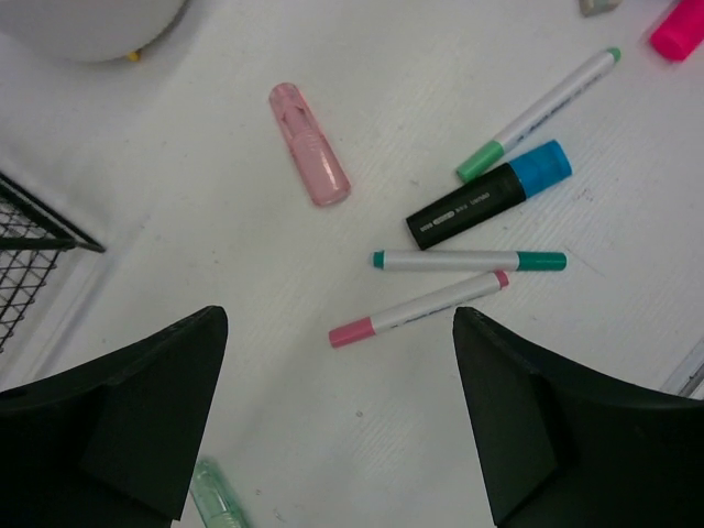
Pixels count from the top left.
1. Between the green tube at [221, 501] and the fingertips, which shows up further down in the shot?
The green tube at [221, 501].
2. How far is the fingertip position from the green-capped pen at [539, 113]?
Around 20.7 centimetres.
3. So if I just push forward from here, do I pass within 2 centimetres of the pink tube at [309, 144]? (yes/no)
No.
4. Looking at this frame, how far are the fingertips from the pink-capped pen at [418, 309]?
Around 14.4 centimetres.
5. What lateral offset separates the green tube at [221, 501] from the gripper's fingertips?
Left by 8.6 centimetres.
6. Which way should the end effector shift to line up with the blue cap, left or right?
Right.
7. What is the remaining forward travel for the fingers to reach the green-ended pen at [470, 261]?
Around 9.9 centimetres.
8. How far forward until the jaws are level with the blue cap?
Around 13.1 centimetres.
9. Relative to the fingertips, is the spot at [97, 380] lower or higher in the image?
Lower.
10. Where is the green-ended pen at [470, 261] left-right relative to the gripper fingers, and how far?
Right by 8.1 centimetres.
